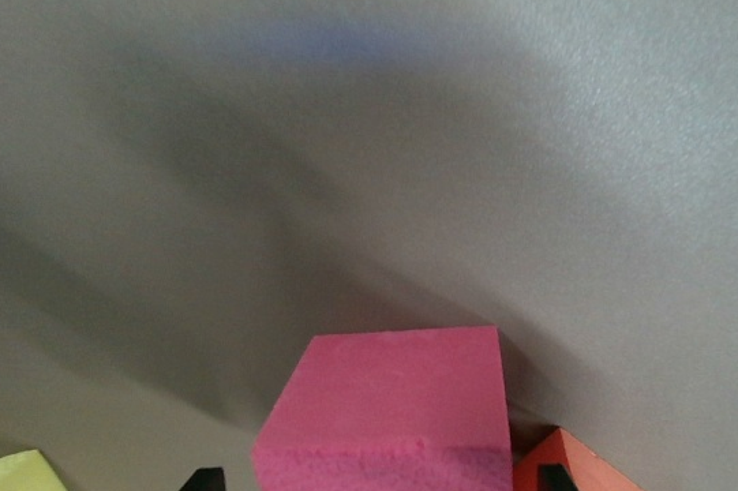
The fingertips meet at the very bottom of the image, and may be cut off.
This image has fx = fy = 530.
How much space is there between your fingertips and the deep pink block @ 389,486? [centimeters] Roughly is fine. 5
